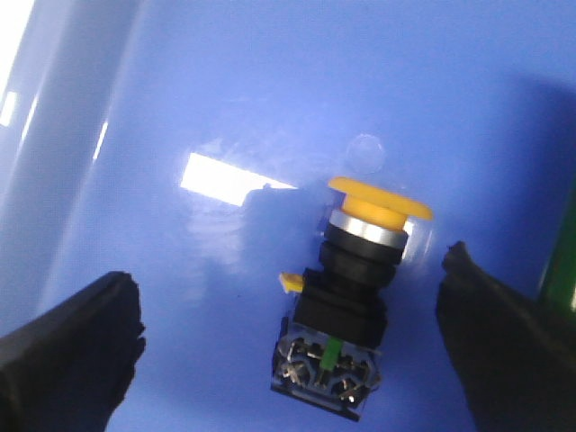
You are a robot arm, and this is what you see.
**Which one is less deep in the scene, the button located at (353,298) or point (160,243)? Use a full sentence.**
Out of the button located at (353,298) and point (160,243), closest to the camera is the button located at (353,298).

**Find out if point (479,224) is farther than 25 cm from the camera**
No

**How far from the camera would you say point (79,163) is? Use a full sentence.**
Point (79,163) lies at roughly 18.0 cm from the camera.

